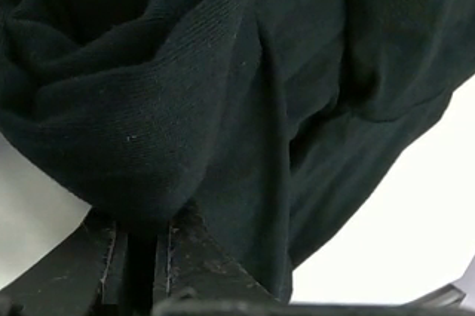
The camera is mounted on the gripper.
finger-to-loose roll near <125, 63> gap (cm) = 4.0
